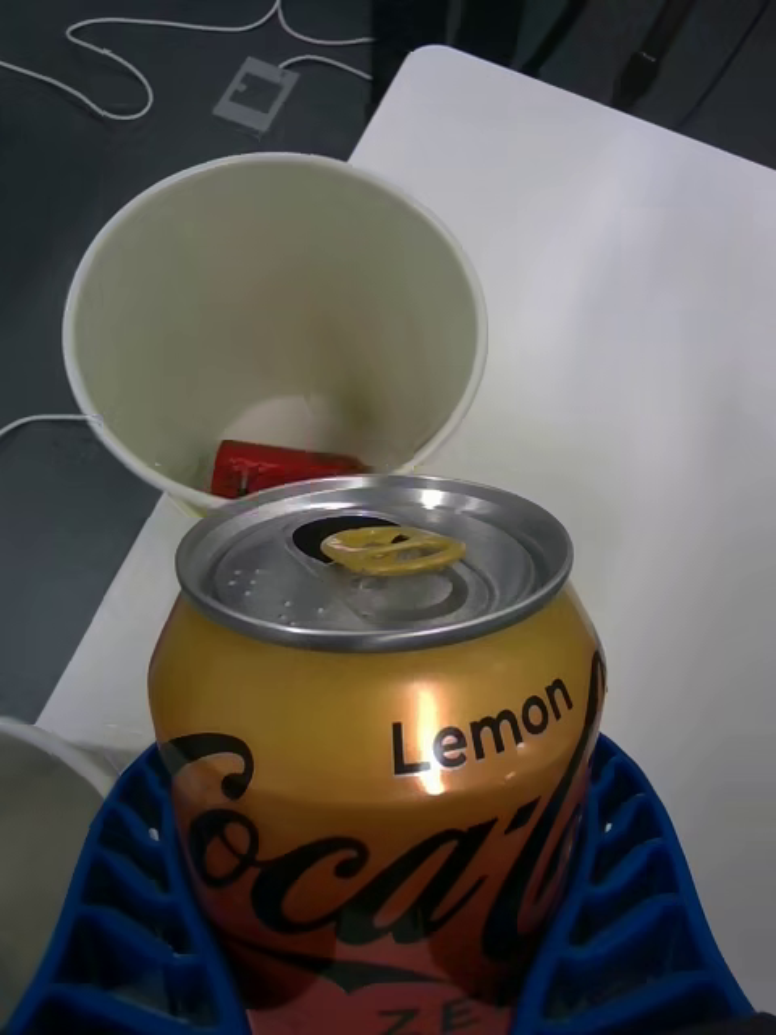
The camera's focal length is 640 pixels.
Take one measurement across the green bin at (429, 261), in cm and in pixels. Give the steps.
Actual span ≈ 20.3 cm
Opposite edges: (67, 370), (473, 276)
Span in pixels = √((473 − 67)² + (370 − 276)²) = 417 px
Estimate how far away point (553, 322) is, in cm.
60.7
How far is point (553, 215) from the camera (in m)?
0.649
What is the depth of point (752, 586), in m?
0.539
